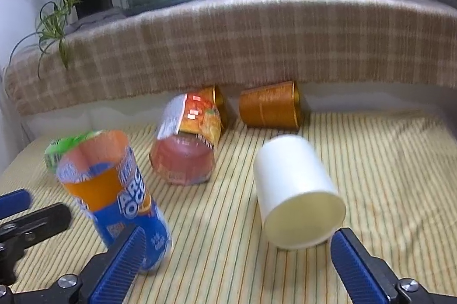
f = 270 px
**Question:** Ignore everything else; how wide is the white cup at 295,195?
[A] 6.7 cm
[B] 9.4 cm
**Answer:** [A] 6.7 cm

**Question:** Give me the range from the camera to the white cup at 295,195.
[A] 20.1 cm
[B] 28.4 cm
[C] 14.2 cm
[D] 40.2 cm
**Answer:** [A] 20.1 cm

